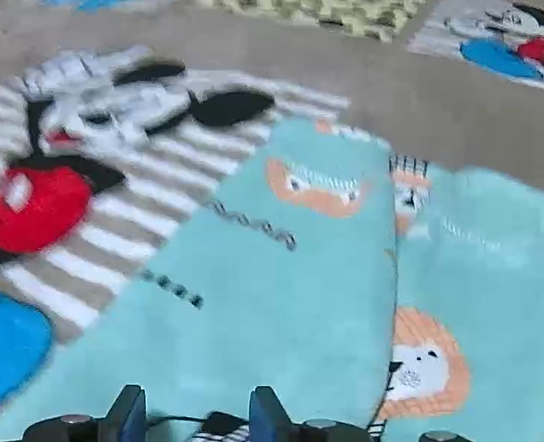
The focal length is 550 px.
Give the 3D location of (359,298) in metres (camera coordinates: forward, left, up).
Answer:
(0.211, -0.034, -0.029)

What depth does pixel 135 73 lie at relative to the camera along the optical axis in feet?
1.495

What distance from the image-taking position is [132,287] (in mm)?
210

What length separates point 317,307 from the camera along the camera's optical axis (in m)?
0.206

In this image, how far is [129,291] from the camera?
208 millimetres

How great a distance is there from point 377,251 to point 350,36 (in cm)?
36.6

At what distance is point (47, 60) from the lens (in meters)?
0.498

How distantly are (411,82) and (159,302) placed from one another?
1.078 feet

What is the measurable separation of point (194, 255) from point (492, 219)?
148 mm

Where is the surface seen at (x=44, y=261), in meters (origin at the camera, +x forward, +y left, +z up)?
(0.260, 0.114, -0.019)

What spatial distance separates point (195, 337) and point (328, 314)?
5.0 centimetres

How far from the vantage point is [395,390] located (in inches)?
7.08

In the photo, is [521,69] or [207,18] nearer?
[521,69]

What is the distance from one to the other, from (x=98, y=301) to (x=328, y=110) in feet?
0.747

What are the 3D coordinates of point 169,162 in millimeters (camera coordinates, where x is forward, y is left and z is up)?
(334, 63, 36)

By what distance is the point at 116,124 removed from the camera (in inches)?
14.76

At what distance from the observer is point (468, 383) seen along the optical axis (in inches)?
7.34

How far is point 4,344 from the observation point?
21.7 cm

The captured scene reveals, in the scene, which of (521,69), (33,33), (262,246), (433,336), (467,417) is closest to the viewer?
(467,417)

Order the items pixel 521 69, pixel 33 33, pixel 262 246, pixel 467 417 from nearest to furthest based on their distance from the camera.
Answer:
1. pixel 467 417
2. pixel 262 246
3. pixel 521 69
4. pixel 33 33

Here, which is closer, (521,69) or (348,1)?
(521,69)

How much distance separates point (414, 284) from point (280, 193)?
0.079m

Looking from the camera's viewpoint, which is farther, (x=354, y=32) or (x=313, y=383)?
(x=354, y=32)
